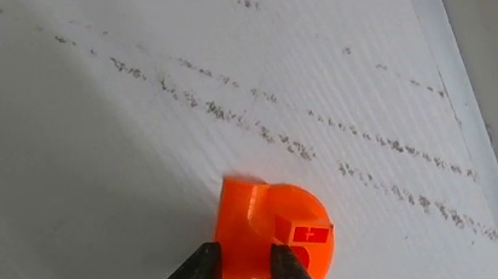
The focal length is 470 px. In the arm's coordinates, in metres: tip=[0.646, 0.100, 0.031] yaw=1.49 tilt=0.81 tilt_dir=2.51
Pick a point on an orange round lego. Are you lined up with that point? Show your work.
Orange round lego: at (282, 234)
Going straight down, the gripper lands at: (241, 253)
Error right in the picture ≈ 0.013 m
Error up in the picture ≈ 0.005 m
Picture right, in the arm's axes = (cos(yaw), sin(yaw)) = (cos(1.49), sin(1.49)) = (0.081, 0.997)
Picture up, in the arm's axes = (-sin(yaw), cos(yaw)) = (-0.997, 0.081)
Move = error right * picture right + error up * picture up = 0.013 * (0.081, 0.997) + 0.005 * (-0.997, 0.081) = (-0.004, 0.013) m
New position = tip + move = (0.646, 0.100) + (-0.004, 0.013) = (0.642, 0.113) m
Length of the move = sqrt((-0.004)^2 + 0.013^2) = 0.014 m
Lined up (within 0.02 m)? 0.014 < 0.02, so yes
